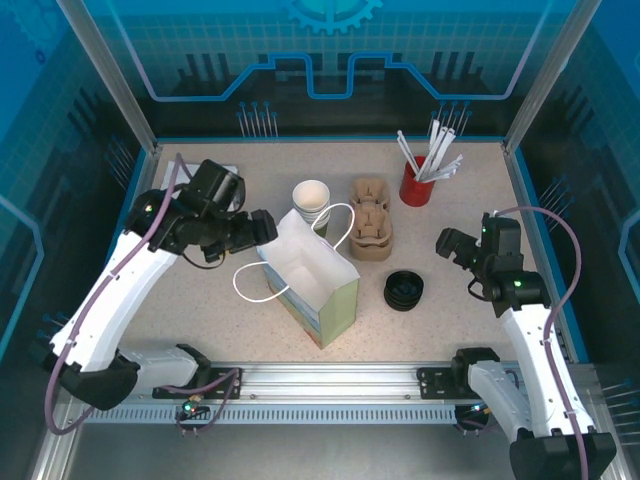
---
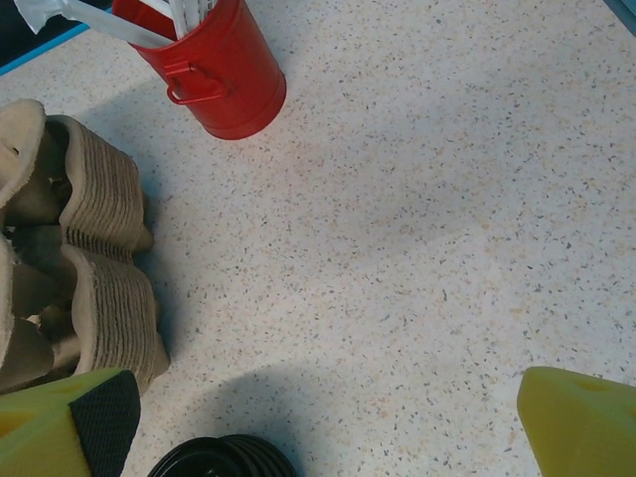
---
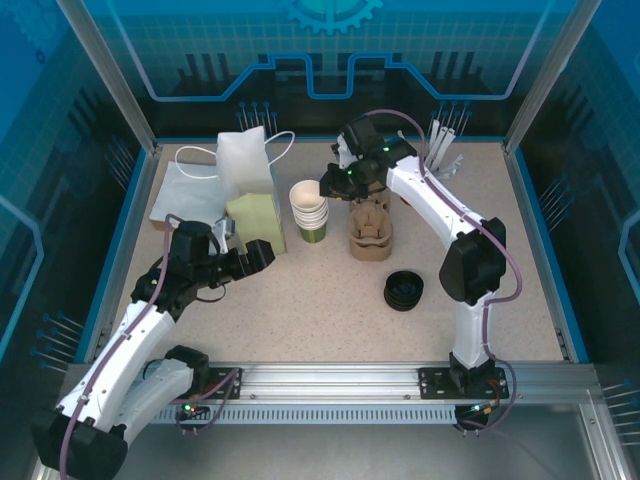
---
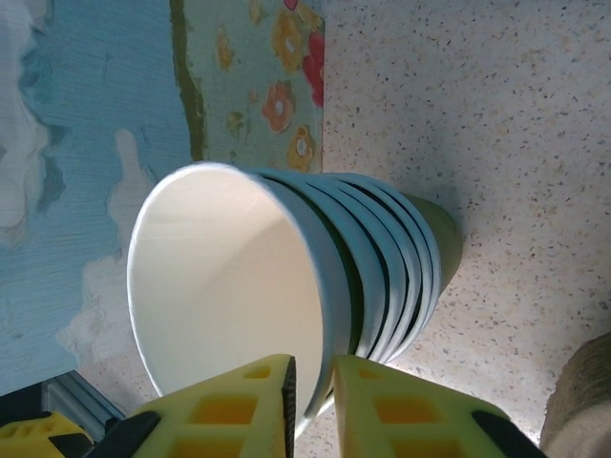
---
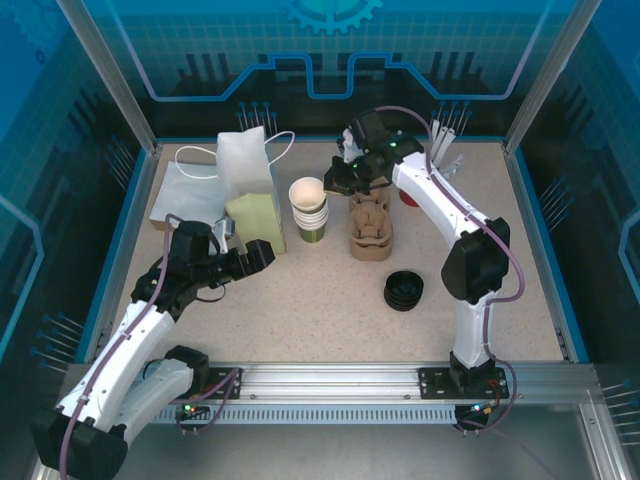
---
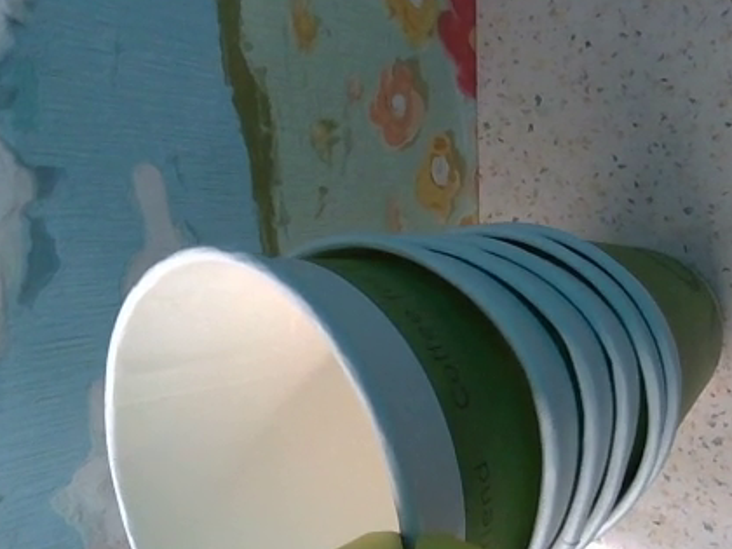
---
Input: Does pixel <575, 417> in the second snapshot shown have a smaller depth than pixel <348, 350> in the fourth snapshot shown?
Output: Yes.
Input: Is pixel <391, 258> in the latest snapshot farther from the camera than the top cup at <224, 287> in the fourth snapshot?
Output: No.
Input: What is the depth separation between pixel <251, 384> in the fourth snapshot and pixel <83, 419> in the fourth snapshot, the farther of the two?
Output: Around 509 mm.
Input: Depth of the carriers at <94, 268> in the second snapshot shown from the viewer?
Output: Around 237 mm.
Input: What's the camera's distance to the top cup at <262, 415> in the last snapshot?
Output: Around 162 mm.
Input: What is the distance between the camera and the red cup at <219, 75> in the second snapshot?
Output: Around 285 mm.
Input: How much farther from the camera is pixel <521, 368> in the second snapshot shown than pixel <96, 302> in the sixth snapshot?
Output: 68 mm.
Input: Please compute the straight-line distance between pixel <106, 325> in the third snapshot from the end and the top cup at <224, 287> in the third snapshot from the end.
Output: Around 61 mm.
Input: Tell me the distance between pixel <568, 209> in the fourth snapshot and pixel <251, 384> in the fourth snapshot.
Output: Around 223 mm.
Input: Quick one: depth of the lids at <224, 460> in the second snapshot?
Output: Around 211 mm.
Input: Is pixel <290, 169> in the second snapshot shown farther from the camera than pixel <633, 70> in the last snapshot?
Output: Yes.
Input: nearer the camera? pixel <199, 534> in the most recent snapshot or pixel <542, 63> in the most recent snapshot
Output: Pixel <199, 534> in the most recent snapshot.
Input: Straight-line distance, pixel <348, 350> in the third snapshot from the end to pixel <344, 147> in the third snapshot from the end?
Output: Around 222 mm.
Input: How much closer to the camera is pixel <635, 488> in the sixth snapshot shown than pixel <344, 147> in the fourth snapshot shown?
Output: 138 mm.
